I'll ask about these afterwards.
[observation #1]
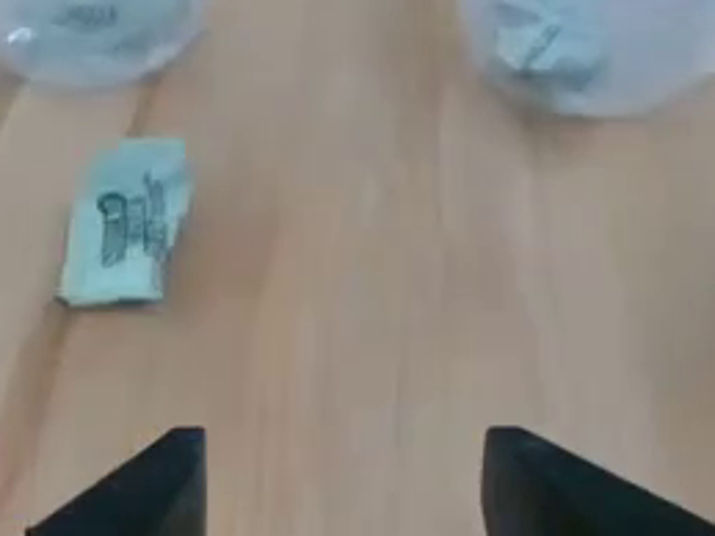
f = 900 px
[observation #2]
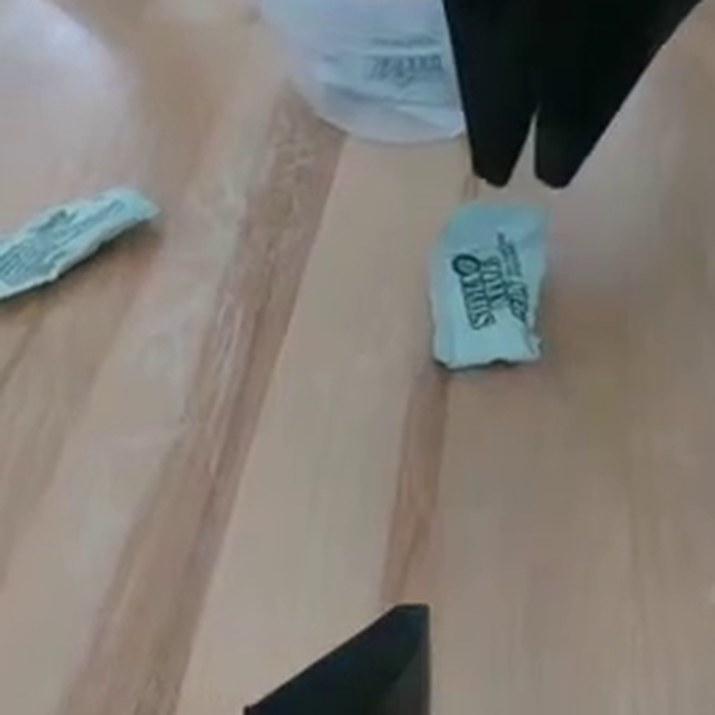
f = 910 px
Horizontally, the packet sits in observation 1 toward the left.
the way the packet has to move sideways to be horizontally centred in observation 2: left.
